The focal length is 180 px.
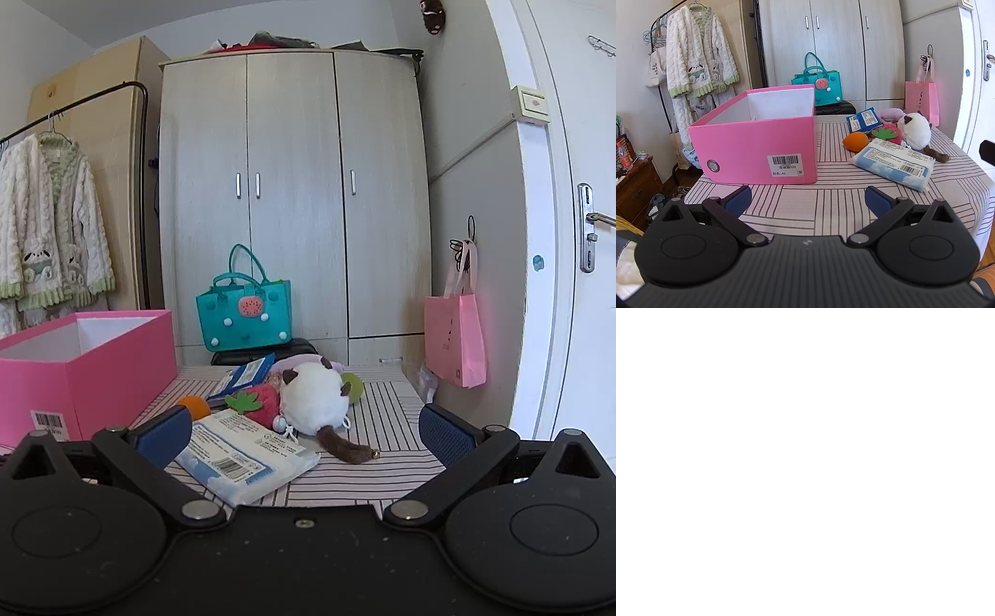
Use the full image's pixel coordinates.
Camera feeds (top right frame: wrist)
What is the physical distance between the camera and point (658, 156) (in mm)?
1103

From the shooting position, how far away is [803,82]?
100.9 cm

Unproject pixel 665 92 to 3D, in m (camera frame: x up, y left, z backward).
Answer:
(0.466, 1.225, -1.113)

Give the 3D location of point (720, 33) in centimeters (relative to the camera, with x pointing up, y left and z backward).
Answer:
(79.3, 60.8, -95.1)

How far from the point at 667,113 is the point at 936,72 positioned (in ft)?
6.642

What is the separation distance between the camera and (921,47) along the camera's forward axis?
859mm

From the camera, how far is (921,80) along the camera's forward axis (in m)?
0.903

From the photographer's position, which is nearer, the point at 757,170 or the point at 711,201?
the point at 711,201

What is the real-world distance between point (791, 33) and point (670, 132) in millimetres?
1307

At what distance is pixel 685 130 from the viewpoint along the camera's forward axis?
2.902 ft

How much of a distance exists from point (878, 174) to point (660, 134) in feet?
5.329

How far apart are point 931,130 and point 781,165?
1.399ft

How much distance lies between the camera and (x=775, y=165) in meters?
0.256

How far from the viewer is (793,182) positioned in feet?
0.893

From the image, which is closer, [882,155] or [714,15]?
[882,155]

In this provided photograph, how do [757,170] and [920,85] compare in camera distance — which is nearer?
[757,170]

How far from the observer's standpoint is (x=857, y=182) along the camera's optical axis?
26.6 cm
